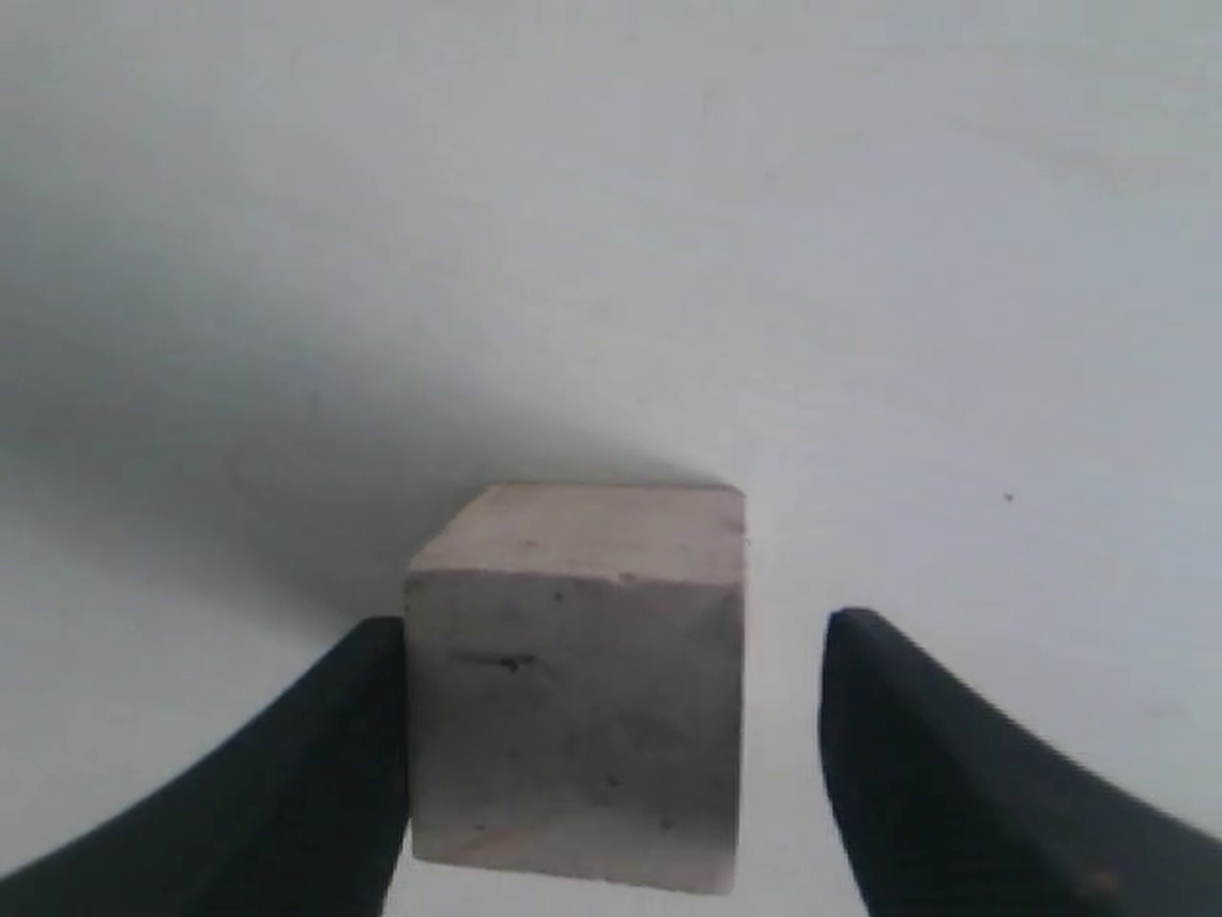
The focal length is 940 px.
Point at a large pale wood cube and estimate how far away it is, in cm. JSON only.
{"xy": [575, 612], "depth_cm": 9.8}
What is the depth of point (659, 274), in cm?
13.4
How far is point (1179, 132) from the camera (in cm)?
12.0
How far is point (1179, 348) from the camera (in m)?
0.125
